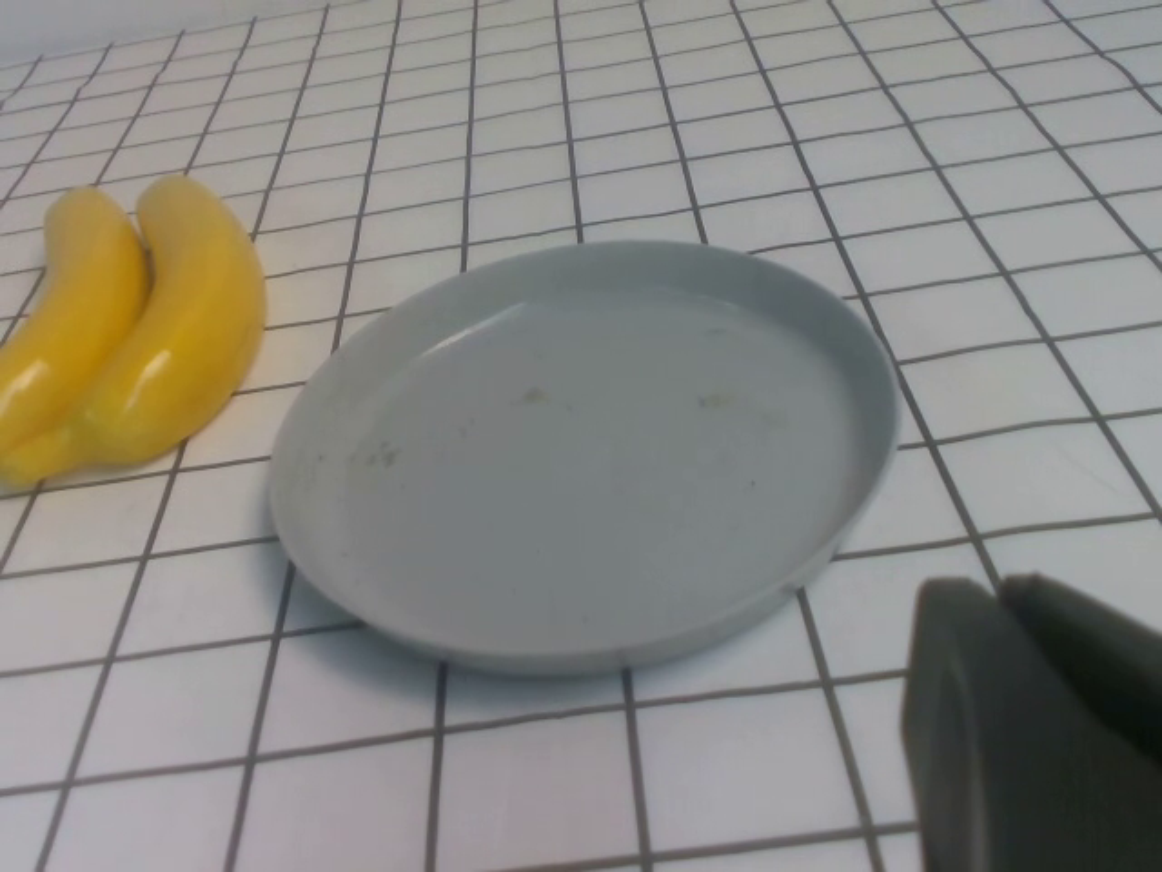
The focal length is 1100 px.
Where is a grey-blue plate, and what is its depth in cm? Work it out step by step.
Location: (581, 445)
Edges: (273, 457), (890, 457)
Span in pixels = 890 - 273 = 617 px
Physical span ~ 19.1 cm
Depth = focal length * physical span / span in pixels = 1100 * 19.1 / 617 = 34.1 cm
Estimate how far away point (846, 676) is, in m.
0.28
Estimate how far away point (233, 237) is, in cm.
45.2
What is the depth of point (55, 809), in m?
0.29
